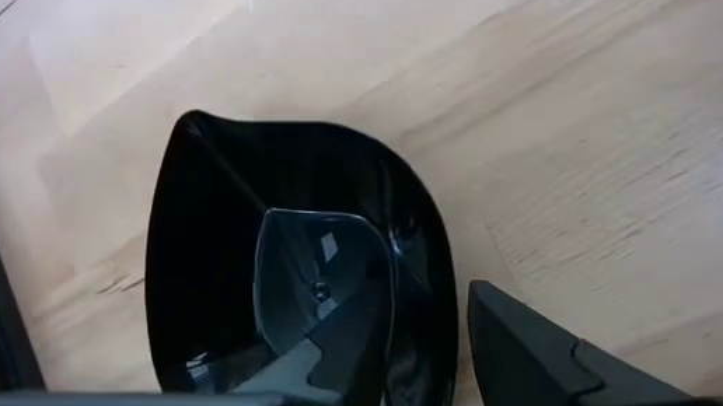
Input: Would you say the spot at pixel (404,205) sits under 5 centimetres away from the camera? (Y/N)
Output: N
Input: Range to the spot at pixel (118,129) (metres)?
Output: 0.165 metres
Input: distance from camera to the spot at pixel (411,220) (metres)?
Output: 0.118 metres
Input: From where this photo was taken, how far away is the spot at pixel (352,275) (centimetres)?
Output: 12.5 centimetres
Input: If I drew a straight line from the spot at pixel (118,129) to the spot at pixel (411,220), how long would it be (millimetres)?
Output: 112 millimetres
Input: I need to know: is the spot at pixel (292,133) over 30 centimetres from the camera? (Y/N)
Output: N
